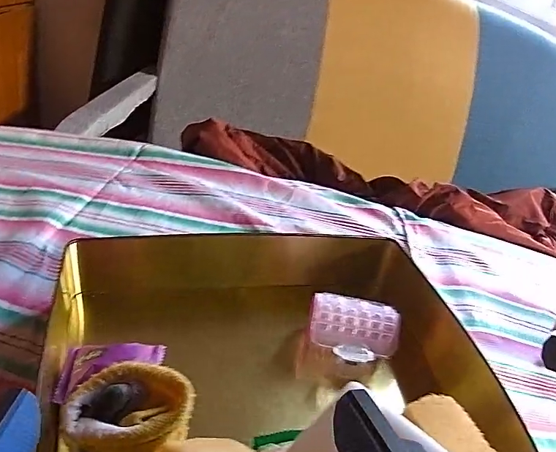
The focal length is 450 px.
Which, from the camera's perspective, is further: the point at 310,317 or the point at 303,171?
the point at 303,171

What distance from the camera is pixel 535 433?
29.3cm

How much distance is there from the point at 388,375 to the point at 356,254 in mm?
111

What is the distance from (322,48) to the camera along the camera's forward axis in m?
1.00

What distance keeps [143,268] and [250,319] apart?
0.09 meters

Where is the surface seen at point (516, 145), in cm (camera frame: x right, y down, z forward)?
(62.8, -21.6, 104.0)

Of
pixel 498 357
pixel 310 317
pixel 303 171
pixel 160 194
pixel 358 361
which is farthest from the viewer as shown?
pixel 303 171

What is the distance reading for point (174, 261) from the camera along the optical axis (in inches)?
13.55

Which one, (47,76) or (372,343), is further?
(47,76)

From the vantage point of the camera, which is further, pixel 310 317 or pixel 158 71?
pixel 158 71

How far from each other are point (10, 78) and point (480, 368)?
1.31m

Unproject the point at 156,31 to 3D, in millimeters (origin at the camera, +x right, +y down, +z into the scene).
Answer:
(-292, -514, 1068)

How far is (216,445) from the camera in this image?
19.4 cm

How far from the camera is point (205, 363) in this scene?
298 mm

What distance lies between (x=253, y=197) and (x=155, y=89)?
66.1 centimetres

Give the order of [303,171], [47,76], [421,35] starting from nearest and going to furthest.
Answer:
1. [303,171]
2. [421,35]
3. [47,76]

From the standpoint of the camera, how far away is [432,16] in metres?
0.97

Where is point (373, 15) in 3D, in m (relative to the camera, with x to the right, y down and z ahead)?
(0.246, -0.498, 0.976)

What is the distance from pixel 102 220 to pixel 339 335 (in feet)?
0.86

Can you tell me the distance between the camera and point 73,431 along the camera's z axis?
0.17 m

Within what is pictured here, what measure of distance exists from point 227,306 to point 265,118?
76.9cm

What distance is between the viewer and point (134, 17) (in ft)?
3.41

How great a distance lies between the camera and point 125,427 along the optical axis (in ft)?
0.57
